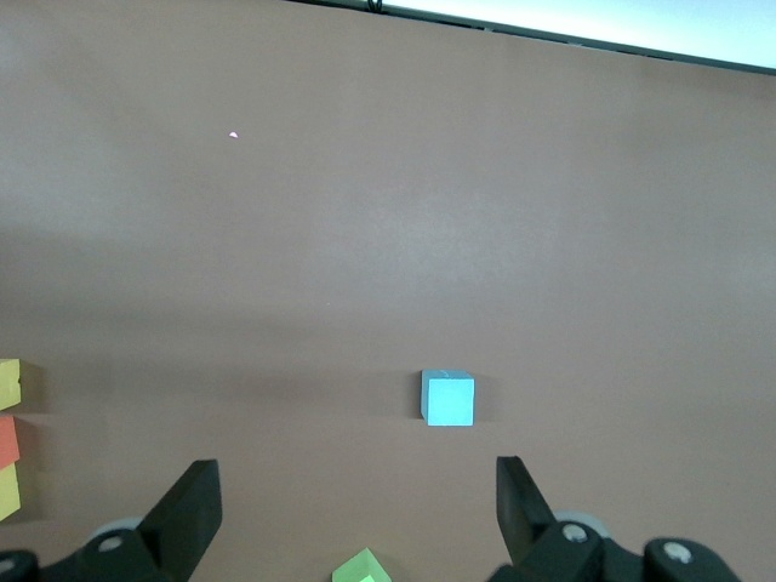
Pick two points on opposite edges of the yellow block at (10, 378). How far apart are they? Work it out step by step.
Real size ≈ 5.8 cm
Edges: (10, 360), (10, 406)
Size in the image = 406 - 360 = 46 px
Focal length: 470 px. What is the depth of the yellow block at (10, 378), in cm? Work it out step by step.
Depth = focal length × real size / size in the image = 470 × 5.8 / 46 = 59.3 cm
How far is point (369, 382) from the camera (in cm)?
64.5
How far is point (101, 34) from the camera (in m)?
0.600
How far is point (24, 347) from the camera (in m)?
0.610
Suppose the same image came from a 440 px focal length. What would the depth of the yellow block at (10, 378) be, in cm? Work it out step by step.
Depth = focal length × real size / size in the image = 440 × 5.8 / 46 = 55.5 cm
